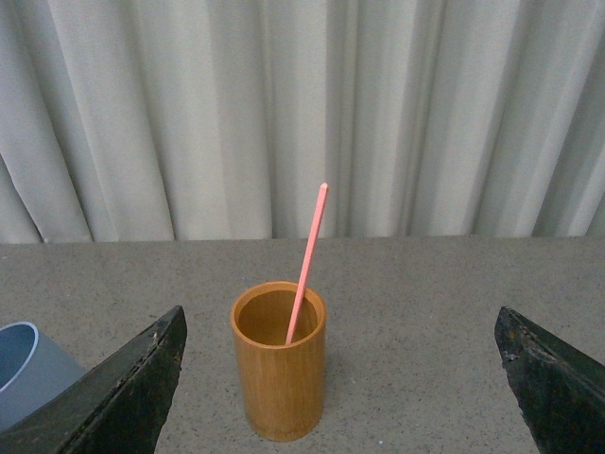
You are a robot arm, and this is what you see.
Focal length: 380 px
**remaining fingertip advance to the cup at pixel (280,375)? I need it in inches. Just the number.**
4.9

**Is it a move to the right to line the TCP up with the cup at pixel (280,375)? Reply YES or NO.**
NO.

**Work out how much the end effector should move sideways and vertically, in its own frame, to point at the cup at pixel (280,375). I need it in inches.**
1.0 to the left, then 7.1 down

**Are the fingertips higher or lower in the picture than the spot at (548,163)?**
Lower.

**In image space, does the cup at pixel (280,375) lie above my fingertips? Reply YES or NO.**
NO.

